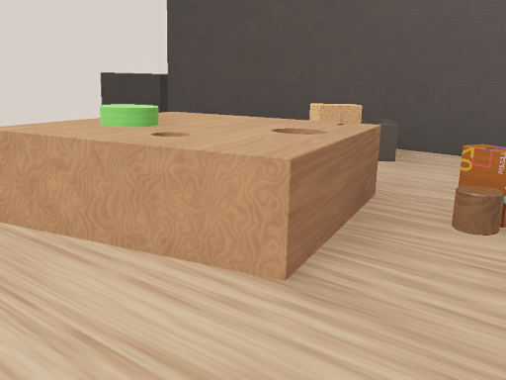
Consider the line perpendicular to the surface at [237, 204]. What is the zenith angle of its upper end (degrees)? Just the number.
90
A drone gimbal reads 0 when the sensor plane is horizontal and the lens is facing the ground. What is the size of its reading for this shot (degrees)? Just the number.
77
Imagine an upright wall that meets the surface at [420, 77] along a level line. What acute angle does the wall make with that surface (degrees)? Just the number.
0
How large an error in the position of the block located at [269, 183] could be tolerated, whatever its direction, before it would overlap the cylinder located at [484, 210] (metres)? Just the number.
0.067
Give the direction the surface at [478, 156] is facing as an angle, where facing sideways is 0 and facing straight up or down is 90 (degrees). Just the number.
0
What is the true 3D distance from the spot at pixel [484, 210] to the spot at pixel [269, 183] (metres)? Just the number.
0.169
